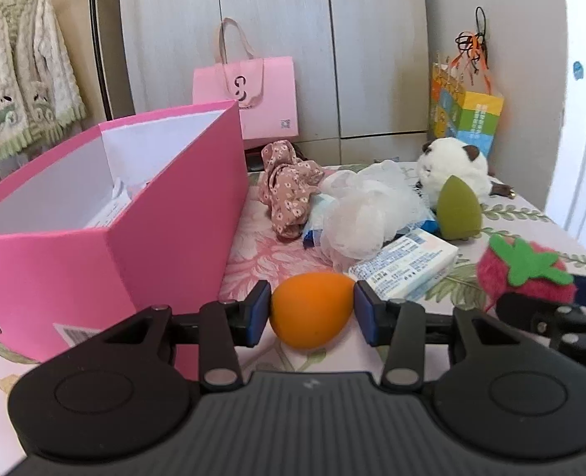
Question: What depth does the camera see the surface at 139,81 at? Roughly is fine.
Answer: about 85 centimeters

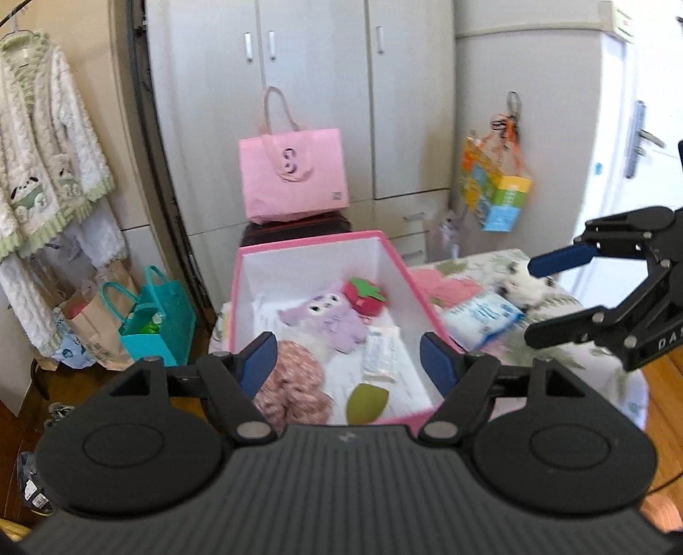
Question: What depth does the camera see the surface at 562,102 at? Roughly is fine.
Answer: about 59 centimeters

